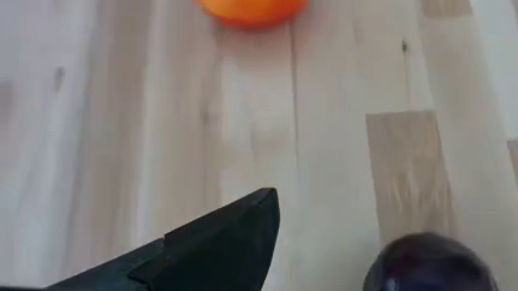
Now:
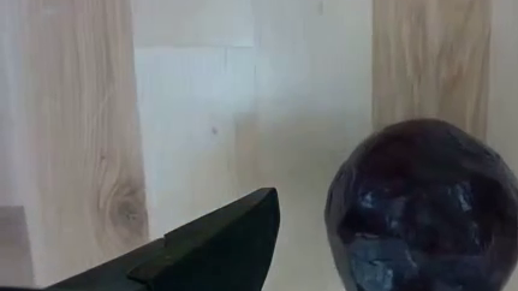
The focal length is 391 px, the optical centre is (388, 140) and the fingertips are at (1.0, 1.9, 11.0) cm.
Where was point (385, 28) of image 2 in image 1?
[382, 182]
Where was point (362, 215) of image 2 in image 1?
out of view
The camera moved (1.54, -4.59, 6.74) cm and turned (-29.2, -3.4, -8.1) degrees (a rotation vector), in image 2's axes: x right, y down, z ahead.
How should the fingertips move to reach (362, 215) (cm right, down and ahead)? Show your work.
Same point in image 1: out of view, so can't triangulate
Depth ≈ 11.0 cm
Right of the camera = (x − centre x) × depth ÷ focal length = (362 − 388) × 11.0 ÷ 391 = -0.7 cm
Down from the camera = (y − centre y) × depth ÷ focal length = (215 − 140) × 11.0 ÷ 391 = 2.1 cm
From the fingertips = (right, down, depth) − fingertips = (-0.7, 2.1, 11.0) − (1.0, 1.9, 11.0) = (-1.7, 0.2, 0.0) cm
Between the fingers? yes
